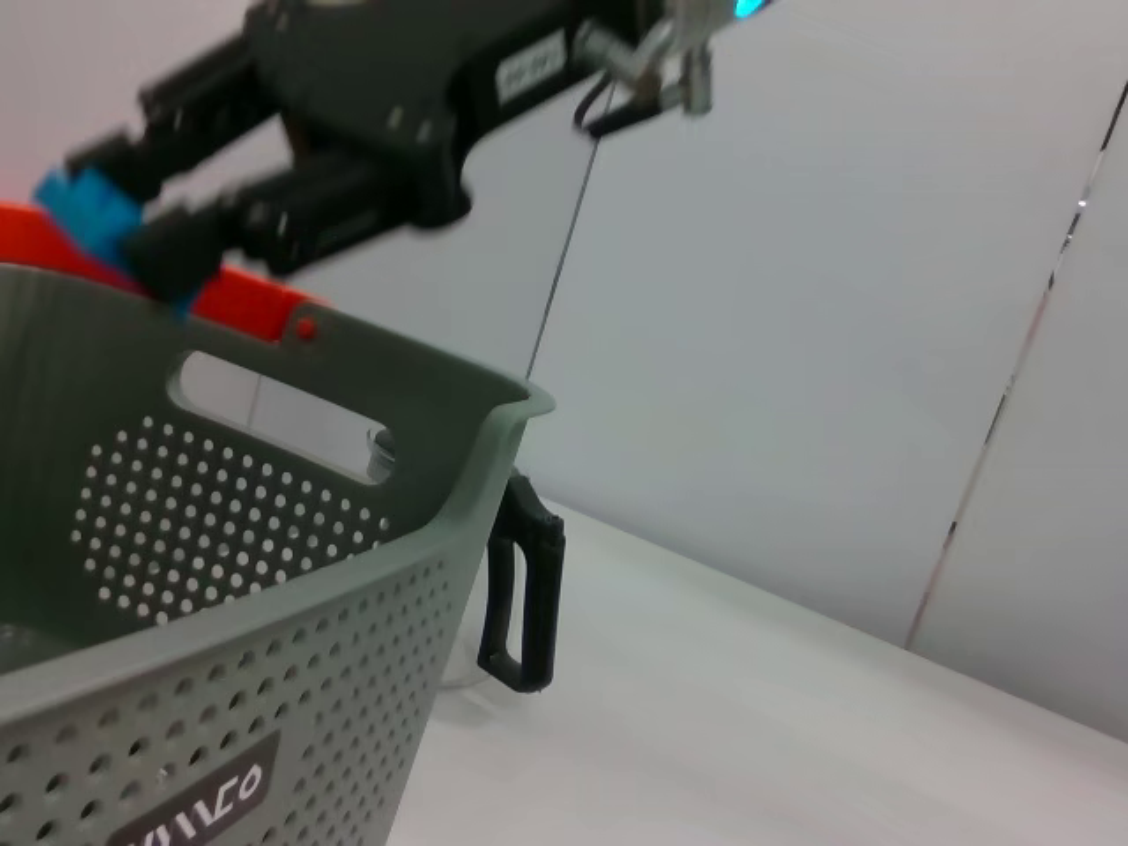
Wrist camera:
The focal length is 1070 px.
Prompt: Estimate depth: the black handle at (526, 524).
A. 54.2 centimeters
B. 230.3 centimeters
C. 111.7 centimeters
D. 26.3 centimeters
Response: A. 54.2 centimeters

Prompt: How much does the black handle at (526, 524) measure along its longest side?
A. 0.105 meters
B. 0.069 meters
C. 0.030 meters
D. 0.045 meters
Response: A. 0.105 meters

